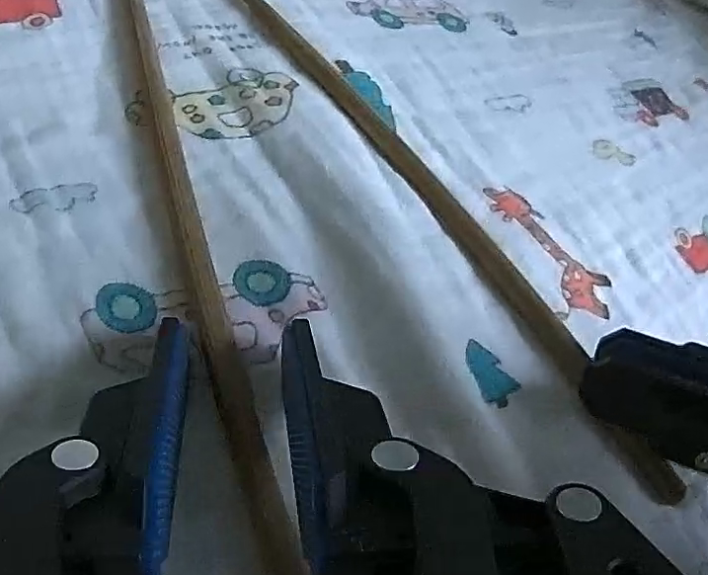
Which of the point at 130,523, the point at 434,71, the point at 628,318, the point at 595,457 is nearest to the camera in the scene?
the point at 130,523

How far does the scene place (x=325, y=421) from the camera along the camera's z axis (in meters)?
0.093

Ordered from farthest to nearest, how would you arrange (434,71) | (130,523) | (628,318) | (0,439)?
(434,71)
(628,318)
(0,439)
(130,523)

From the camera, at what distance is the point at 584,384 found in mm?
149

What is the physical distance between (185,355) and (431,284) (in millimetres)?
70

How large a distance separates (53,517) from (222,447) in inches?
2.15

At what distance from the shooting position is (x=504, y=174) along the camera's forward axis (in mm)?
191

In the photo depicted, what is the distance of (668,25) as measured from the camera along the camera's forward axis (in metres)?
0.325

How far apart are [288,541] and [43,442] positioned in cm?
5.2

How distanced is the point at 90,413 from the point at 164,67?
0.118 metres

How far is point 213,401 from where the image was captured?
0.123m

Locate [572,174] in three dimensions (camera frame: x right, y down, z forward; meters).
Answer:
(0.078, -0.037, 0.204)

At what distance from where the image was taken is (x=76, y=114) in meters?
0.148

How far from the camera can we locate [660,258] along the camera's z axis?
19.7 centimetres

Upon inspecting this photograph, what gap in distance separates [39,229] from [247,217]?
0.169 ft

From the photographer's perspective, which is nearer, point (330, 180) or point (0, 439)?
point (0, 439)

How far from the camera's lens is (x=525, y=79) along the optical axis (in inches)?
8.98

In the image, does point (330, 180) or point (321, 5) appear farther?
point (321, 5)

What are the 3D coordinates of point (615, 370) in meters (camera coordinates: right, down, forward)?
(0.065, 0.022, 0.141)

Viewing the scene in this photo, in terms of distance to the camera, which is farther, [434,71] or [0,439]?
[434,71]

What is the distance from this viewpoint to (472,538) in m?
0.071

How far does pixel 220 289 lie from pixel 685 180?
20.1 cm

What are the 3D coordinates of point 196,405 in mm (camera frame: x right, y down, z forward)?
(-32, 25, 122)
